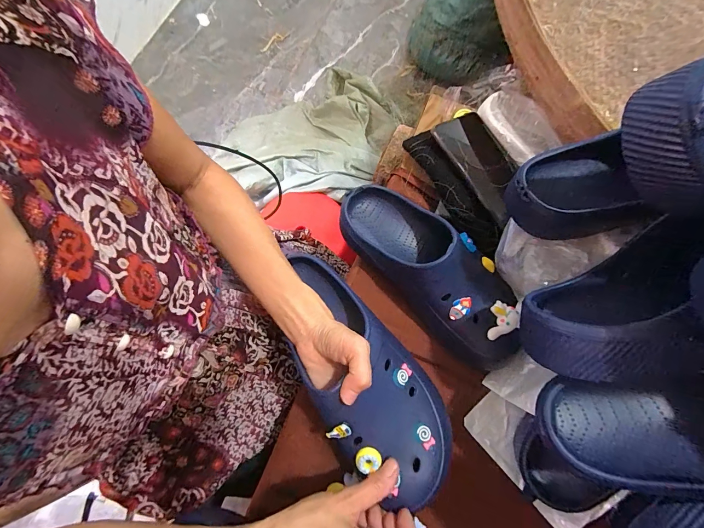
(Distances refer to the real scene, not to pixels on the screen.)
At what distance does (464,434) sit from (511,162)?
34.3cm

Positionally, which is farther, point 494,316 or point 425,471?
point 494,316

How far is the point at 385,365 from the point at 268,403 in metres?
0.213

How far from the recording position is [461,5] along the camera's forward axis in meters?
1.139

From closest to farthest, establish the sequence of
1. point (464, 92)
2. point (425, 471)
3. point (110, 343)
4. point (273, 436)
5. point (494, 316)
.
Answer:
point (110, 343), point (425, 471), point (494, 316), point (273, 436), point (464, 92)

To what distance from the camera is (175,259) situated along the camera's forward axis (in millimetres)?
270

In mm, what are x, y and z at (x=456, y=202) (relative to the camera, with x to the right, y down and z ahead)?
(131, -77, 417)

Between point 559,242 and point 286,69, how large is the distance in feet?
4.871

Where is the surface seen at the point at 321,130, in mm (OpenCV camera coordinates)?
(-98, -431, 1077)

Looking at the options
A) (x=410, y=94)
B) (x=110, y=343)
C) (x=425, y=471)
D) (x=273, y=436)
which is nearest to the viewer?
(x=110, y=343)

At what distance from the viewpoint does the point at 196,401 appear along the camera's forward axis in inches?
15.45

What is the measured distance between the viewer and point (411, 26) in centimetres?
152.7

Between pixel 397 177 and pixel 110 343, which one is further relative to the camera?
pixel 397 177

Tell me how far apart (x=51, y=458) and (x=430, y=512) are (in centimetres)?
35.1

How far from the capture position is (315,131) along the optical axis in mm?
1083

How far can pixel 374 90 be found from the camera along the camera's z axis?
1092 mm

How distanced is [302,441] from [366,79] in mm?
1079

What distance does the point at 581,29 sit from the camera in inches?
20.08

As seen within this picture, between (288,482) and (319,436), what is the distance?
0.055 m

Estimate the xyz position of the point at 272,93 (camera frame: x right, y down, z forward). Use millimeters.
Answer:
(-335, -720, 1409)

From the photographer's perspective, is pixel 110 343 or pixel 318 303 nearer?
pixel 110 343

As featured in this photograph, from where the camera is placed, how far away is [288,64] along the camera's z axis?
57.87 inches

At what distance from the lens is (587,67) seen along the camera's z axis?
48.9 cm
